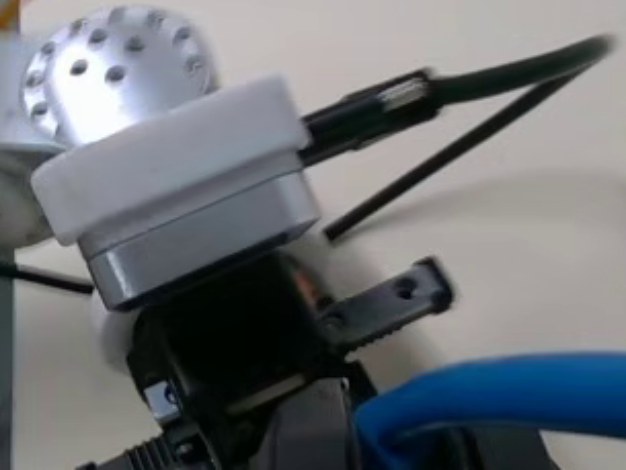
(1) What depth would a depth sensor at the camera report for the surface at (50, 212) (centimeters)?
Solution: 13.7 cm
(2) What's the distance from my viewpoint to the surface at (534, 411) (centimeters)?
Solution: 6.0 cm
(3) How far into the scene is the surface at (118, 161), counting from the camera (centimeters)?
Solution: 13.9 cm
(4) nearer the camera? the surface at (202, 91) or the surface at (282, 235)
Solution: the surface at (282, 235)
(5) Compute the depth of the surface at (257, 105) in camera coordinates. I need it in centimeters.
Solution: 14.4 cm
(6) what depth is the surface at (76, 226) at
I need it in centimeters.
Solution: 13.8 cm
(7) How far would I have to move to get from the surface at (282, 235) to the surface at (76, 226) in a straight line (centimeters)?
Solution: 3.7 cm
